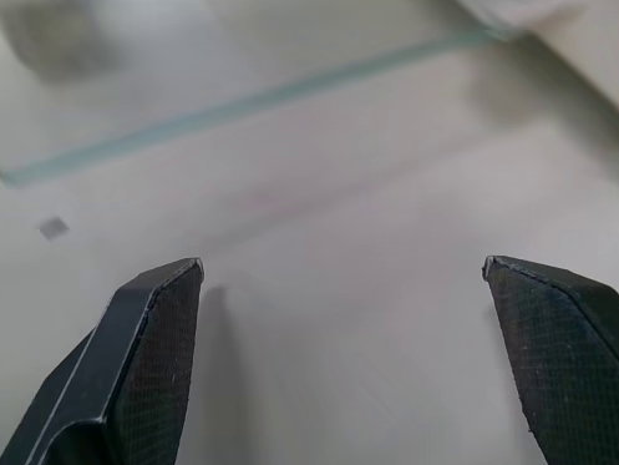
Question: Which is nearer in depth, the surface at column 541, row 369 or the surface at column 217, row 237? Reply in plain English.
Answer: I'd say the surface at column 541, row 369.

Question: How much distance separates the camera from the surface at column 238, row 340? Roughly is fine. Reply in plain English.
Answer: Its depth is about 11 centimetres.

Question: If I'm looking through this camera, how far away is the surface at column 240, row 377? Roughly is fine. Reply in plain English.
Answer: I'd estimate 10 centimetres.

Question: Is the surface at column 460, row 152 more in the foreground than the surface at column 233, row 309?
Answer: no

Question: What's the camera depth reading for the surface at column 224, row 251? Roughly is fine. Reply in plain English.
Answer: It's 12 centimetres away.

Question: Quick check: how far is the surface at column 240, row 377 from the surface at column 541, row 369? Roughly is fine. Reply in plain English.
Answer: My estimate is 6 centimetres.

